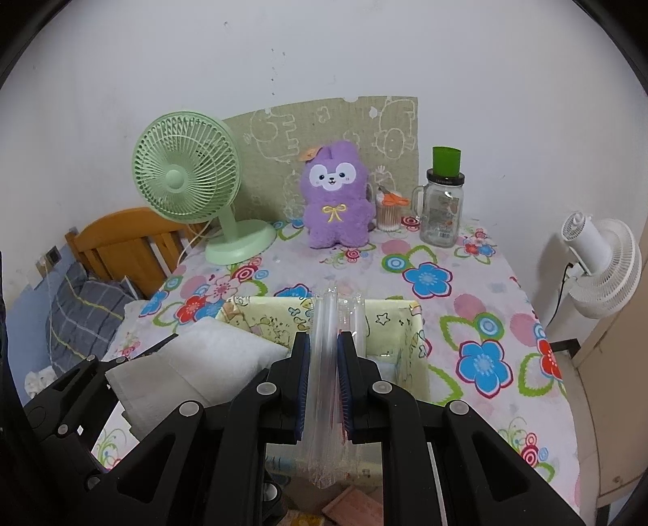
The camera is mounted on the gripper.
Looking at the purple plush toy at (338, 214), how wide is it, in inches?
4.7 inches
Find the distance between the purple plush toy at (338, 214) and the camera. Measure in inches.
17.6 inches
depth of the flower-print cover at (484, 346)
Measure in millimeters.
264 millimeters
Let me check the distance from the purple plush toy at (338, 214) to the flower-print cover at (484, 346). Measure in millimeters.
327 millimeters
